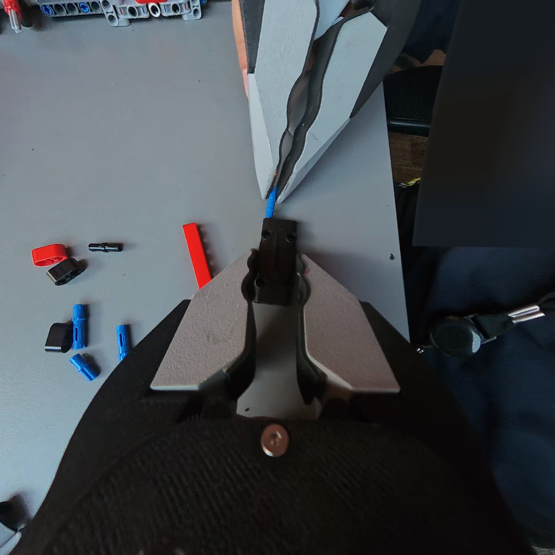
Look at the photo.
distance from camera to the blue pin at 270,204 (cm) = 15.3
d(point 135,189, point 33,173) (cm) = 6.1
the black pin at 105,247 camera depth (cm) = 13.8
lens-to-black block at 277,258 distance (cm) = 14.6
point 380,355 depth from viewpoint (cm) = 7.3
